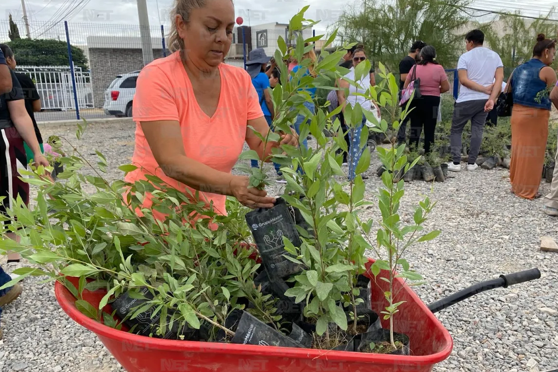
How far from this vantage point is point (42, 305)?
9.54ft

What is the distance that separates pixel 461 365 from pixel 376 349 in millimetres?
1419

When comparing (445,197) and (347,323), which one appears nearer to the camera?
(347,323)

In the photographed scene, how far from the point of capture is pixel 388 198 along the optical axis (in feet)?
3.92

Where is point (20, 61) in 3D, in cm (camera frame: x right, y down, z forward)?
(-820, -393, 1295)

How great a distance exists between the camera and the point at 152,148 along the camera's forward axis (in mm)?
1460

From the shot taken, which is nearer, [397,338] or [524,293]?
[397,338]

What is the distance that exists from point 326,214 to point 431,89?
17.1 feet

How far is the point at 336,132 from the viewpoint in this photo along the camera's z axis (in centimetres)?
149

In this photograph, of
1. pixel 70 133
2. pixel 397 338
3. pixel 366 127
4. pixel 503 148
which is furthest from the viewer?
pixel 70 133

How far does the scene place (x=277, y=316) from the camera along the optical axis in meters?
1.28

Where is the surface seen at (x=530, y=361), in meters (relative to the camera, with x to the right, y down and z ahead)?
(1.38, 0.96, 2.26)

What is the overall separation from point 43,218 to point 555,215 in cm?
484

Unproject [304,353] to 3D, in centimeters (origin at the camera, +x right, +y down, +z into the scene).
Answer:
(6, 41, 99)

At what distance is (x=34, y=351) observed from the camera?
2.42 metres

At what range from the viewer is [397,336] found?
1.21m

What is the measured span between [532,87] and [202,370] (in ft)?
15.5

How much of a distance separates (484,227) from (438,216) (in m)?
0.49

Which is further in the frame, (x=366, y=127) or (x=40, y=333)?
(x=40, y=333)

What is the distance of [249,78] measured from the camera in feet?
6.04

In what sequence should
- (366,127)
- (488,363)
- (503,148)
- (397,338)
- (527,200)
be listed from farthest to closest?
(503,148) > (527,200) > (488,363) > (397,338) > (366,127)

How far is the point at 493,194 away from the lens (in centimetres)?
521

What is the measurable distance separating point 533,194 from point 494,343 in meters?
3.18
